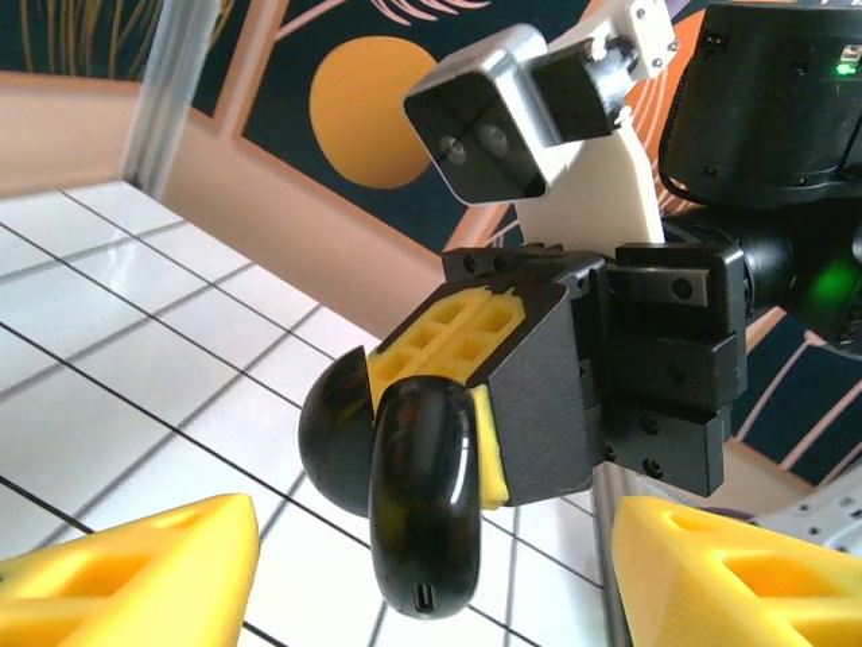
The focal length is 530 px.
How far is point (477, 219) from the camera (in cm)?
67.3
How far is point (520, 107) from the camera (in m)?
0.138
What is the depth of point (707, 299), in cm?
13.8
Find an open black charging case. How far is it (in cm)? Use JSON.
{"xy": [426, 514], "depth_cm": 8.5}
